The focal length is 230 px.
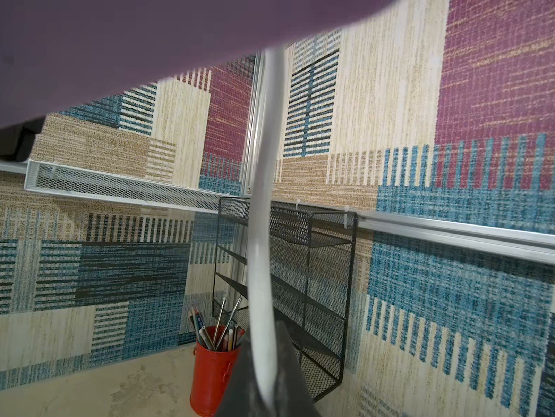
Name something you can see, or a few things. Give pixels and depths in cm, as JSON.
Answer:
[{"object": "red pencil cup", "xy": [211, 368], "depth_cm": 42.5}]

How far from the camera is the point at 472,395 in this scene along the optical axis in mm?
328

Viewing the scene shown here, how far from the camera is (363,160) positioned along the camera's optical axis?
1.531 feet

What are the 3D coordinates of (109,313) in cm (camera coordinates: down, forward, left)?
(24.3, 56.1, 41.8)

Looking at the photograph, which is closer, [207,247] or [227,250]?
[227,250]

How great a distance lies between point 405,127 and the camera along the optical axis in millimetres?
408

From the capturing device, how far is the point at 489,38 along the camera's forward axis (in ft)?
1.081

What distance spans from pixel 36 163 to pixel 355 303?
658mm

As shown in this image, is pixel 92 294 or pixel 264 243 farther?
pixel 92 294

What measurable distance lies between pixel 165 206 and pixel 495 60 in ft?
2.090

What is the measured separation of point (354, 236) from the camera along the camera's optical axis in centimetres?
43.0

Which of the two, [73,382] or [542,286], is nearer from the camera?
[542,286]

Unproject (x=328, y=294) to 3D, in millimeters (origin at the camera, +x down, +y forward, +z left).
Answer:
(170, 505, -107)

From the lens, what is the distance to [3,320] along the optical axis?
447 mm

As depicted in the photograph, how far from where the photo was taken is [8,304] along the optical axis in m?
0.449

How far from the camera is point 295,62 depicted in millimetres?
633

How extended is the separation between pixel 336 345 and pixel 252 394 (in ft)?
1.547

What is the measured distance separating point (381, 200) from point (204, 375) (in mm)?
441
